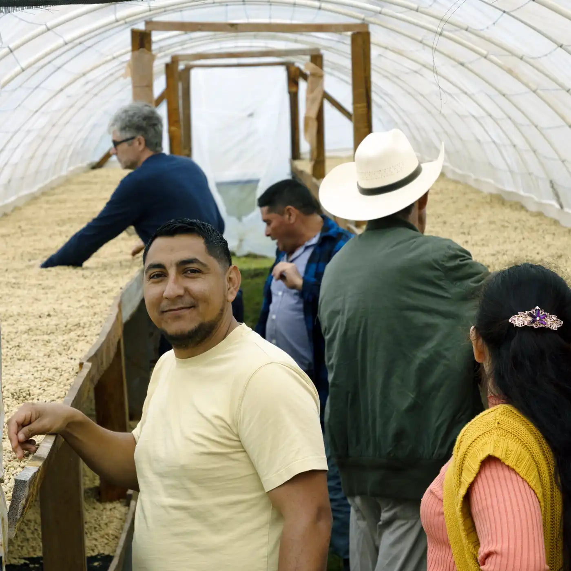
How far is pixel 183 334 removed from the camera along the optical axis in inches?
72.8

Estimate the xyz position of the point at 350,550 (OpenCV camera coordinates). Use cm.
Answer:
(23, 95, 285)

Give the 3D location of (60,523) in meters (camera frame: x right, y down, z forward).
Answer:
(-0.86, 0.91, 3.05)

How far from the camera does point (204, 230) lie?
196cm

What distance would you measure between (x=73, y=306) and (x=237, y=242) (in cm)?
722

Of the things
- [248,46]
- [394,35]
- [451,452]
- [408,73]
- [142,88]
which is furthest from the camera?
[248,46]

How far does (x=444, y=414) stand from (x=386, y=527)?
18.2 inches

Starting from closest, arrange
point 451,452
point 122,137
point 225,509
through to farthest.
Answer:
point 225,509 < point 451,452 < point 122,137

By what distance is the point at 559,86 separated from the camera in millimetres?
6176

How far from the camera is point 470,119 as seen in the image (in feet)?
32.4

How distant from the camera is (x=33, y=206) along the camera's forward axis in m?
9.55

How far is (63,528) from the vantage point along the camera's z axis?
3041 millimetres

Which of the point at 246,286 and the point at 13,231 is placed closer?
the point at 13,231

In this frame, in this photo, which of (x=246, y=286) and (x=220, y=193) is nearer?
(x=246, y=286)

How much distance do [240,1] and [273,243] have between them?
418 cm

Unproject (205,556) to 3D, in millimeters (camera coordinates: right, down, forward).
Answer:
(-175, 591, 1740)

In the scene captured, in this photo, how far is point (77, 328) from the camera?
3.95 meters

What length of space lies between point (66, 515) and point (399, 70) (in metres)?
8.55

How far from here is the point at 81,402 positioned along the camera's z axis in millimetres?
2814

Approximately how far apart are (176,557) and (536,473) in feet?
2.68

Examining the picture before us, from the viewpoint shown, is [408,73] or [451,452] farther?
[408,73]

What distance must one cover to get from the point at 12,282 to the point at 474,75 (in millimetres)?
5340

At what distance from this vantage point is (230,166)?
12414mm
